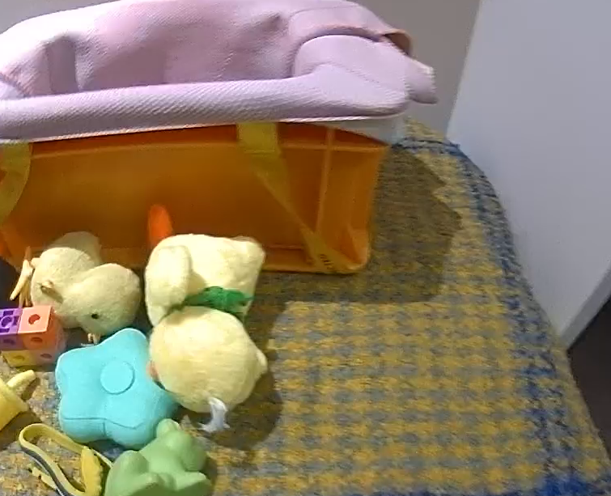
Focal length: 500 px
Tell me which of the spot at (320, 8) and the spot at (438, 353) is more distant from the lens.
the spot at (320, 8)

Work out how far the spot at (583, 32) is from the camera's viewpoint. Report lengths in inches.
about 12 in

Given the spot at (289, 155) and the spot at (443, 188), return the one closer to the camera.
the spot at (289, 155)

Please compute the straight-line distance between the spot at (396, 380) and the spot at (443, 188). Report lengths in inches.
about 8 in

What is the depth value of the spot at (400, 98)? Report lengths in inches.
about 10 in

